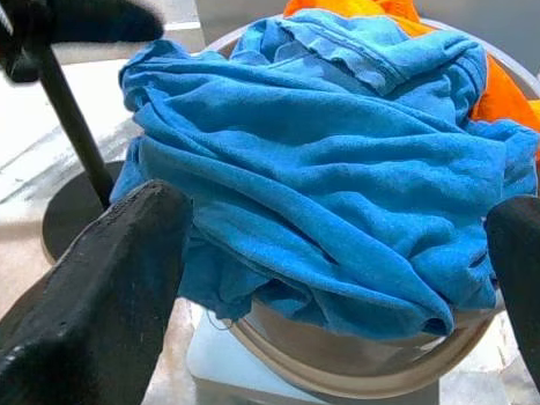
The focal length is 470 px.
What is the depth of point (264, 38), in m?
0.312
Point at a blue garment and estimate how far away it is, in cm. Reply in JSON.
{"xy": [325, 160], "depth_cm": 25.4}
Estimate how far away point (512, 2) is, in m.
0.439
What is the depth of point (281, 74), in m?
0.276
